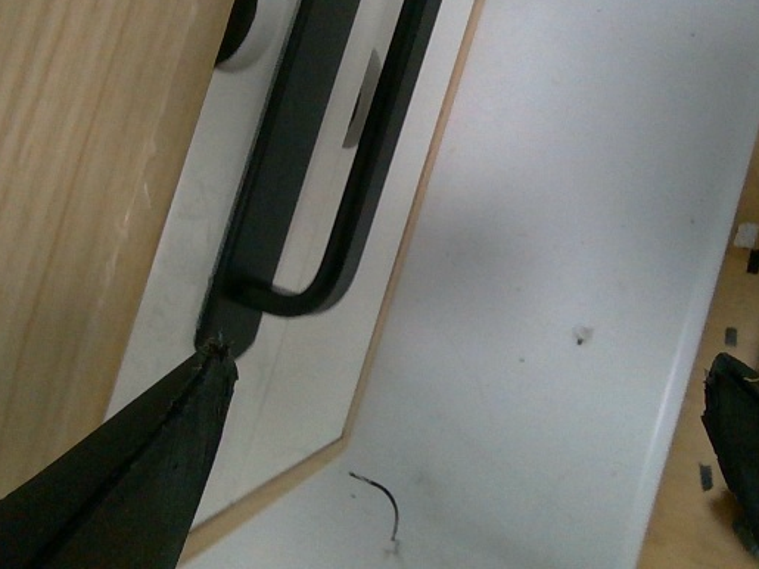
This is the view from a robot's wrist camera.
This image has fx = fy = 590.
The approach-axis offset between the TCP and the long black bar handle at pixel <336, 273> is 6 cm.
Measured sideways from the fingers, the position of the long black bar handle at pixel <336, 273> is 3 cm left.
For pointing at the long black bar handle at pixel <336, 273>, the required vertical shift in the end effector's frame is down.
